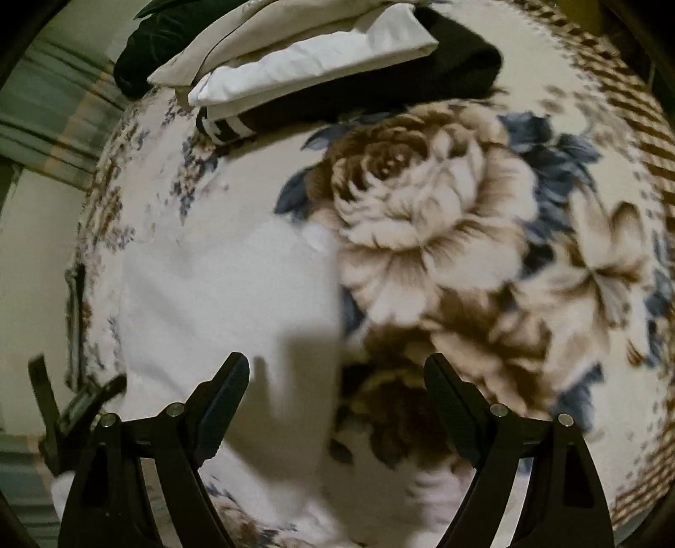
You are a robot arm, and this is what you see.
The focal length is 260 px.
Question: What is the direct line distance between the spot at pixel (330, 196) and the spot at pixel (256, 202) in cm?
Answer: 8.4 centimeters.

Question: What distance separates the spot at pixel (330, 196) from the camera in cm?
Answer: 21.4 centimeters.

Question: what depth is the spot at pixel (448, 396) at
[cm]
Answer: 8.4 centimeters.

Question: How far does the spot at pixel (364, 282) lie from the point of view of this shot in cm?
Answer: 19.2 centimeters.

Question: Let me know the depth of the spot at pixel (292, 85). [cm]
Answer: 19.1 centimeters.

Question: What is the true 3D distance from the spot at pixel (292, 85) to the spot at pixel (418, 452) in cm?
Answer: 33.4 centimeters.

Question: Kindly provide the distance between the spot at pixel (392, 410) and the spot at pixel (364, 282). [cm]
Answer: 9.8 centimeters.

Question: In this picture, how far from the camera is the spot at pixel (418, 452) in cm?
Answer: 16.0 centimeters.

